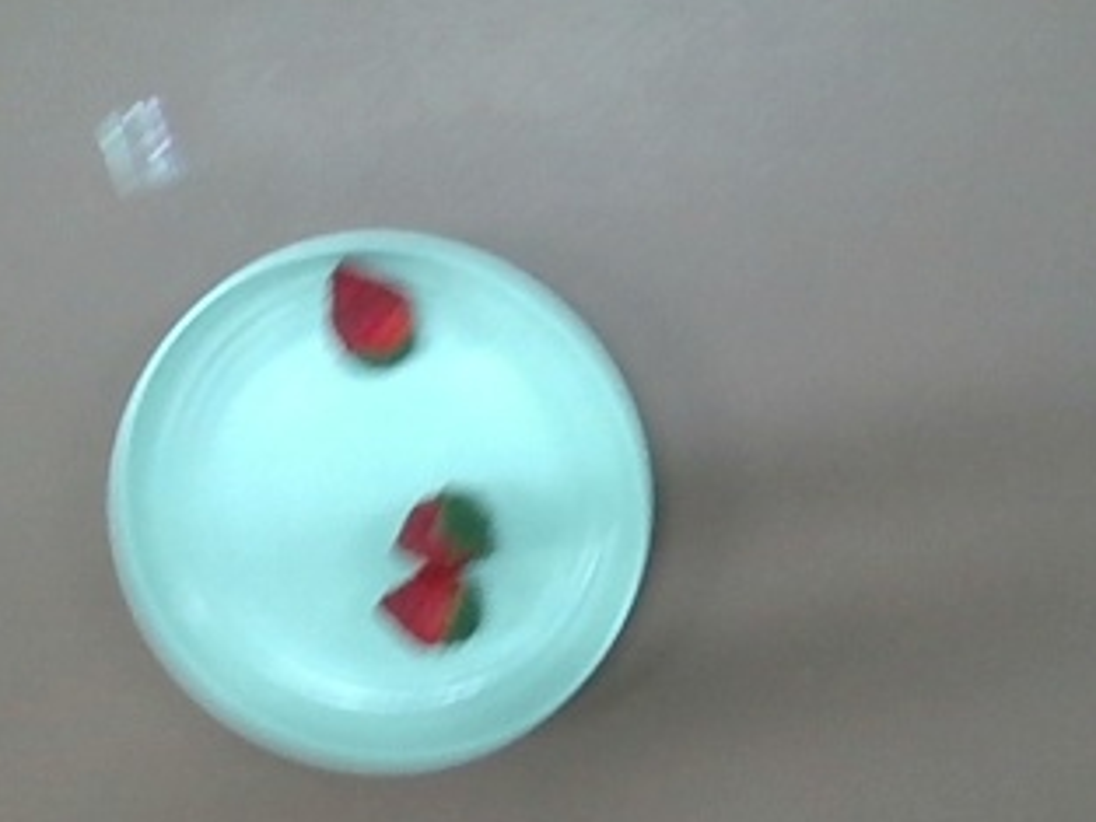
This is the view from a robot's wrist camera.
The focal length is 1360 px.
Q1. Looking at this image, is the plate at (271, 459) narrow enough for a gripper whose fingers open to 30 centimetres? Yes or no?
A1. yes

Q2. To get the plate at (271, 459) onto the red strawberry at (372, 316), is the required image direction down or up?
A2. up

